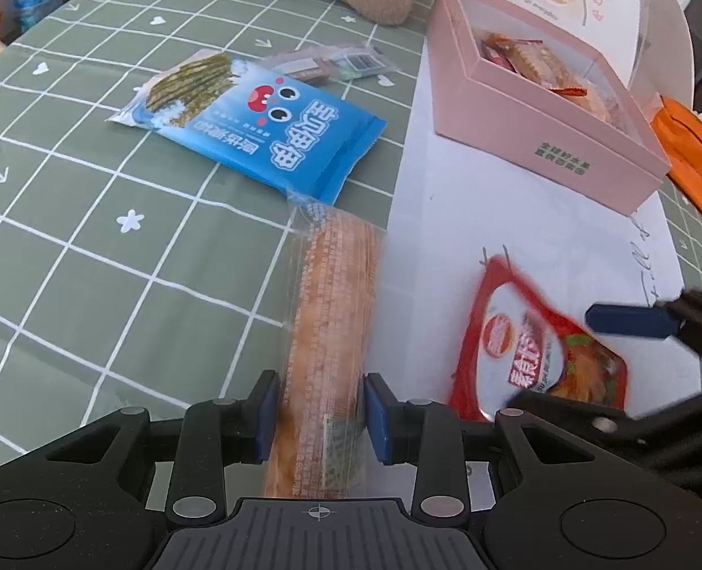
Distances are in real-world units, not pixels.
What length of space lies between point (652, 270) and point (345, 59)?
31.3 cm

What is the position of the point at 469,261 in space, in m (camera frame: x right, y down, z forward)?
(0.069, -0.014, 0.237)

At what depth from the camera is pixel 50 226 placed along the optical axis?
17.4 centimetres

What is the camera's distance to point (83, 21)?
26.1 cm

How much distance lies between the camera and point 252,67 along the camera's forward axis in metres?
0.242

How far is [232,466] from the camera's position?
146 mm

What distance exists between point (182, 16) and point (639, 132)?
16.83 inches

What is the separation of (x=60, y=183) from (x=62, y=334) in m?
0.091

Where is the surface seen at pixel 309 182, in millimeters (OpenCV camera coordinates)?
(-21, -51, 207)

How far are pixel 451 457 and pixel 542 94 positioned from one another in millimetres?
257

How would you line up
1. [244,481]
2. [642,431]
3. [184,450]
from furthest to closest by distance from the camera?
[244,481]
[642,431]
[184,450]

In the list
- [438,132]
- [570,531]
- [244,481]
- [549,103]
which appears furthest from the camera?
[438,132]

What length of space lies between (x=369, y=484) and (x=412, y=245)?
5.02 inches

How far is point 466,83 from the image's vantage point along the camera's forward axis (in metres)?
0.247

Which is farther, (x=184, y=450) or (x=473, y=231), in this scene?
(x=473, y=231)

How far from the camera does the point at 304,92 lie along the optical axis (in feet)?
0.793

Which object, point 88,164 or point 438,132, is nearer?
point 88,164

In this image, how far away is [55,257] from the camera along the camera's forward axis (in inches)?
6.59

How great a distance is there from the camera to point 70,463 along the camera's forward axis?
0.061 meters

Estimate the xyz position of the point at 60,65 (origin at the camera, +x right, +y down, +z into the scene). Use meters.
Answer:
(-0.215, -0.167, 0.229)

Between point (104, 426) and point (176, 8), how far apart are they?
37.3 cm

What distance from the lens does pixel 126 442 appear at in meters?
0.072

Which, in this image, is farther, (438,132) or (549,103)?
(438,132)
